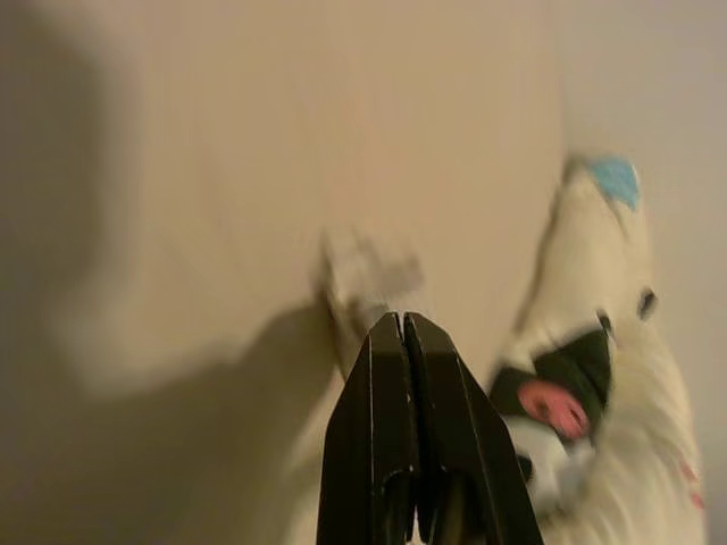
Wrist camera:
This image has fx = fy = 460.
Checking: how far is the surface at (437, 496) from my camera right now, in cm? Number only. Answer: 6.7
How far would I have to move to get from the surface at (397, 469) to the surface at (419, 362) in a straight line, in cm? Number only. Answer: 2.1
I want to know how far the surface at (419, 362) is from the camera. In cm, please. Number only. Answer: 8.3
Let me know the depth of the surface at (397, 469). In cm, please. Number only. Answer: 6.6
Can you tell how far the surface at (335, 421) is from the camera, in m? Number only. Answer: 0.074
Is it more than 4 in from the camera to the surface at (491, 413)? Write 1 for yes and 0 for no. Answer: 0
